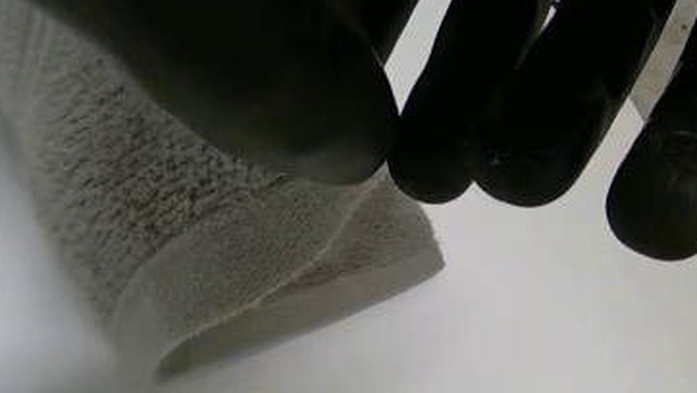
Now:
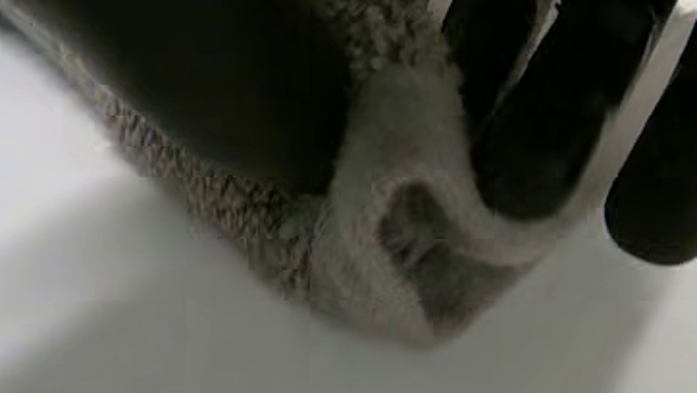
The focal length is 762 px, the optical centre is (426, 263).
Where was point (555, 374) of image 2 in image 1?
out of view
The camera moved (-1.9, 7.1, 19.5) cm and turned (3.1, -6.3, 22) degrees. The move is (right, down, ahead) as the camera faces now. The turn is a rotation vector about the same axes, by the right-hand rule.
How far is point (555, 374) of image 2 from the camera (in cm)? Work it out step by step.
In image 1: out of view, so can't triangulate
Depth ≈ 13.8 cm
